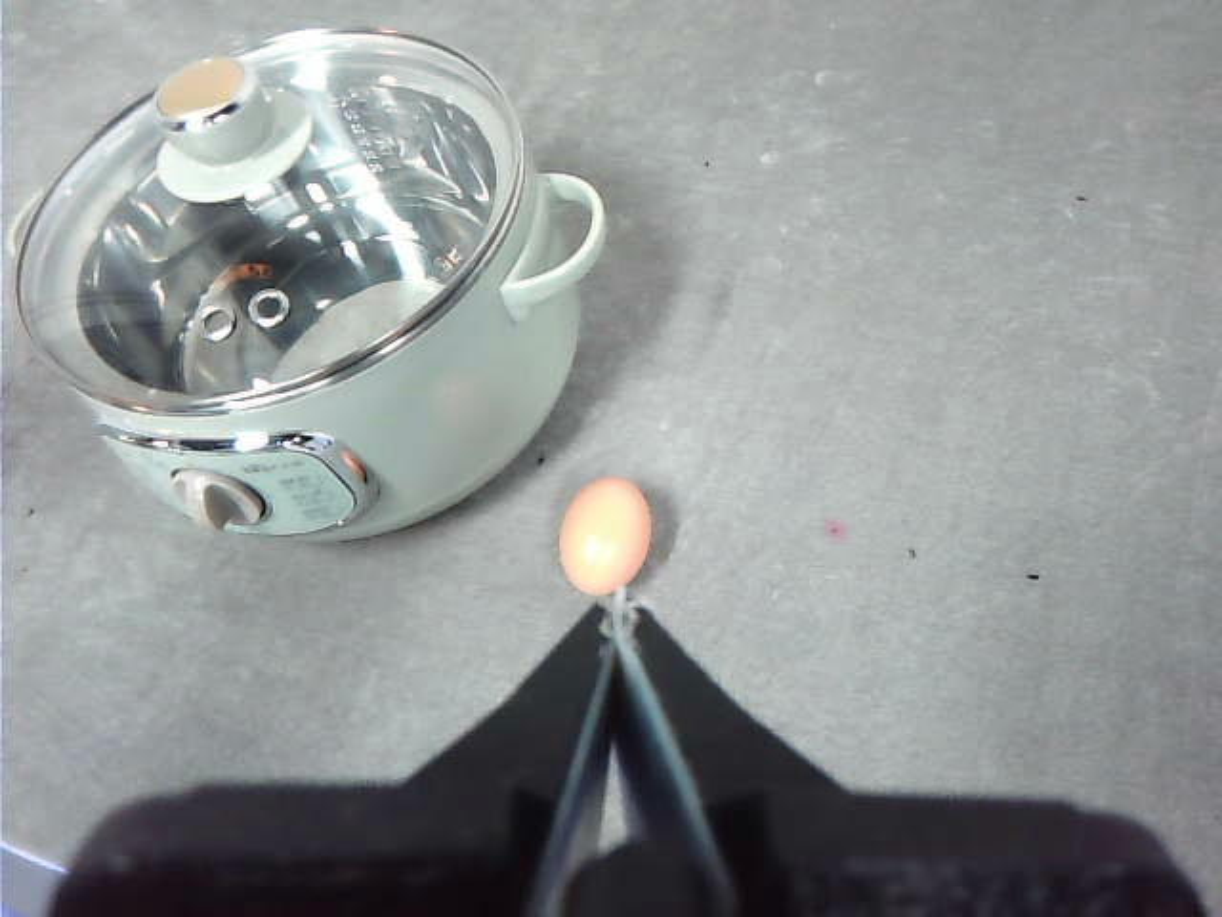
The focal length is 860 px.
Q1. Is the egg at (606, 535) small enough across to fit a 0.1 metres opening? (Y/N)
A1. Y

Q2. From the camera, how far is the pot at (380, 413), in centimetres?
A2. Around 35.9 centimetres.

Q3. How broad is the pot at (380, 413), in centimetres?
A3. roughly 23.4 centimetres

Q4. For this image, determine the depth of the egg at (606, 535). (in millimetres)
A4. Looks like 395 millimetres.

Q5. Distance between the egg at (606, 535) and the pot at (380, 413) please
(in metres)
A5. Close to 0.114 metres.

